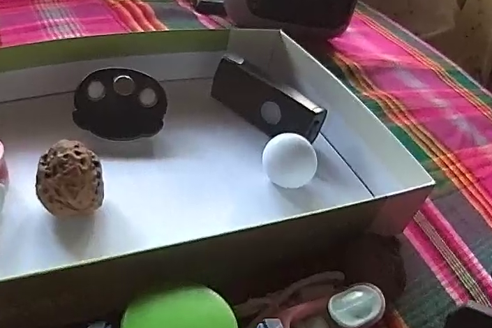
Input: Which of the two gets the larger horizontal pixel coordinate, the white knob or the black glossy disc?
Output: The white knob
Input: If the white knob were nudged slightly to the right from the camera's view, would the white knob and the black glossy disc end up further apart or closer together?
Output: Further apart
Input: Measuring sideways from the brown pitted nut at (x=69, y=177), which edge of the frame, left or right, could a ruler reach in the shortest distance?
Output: Left
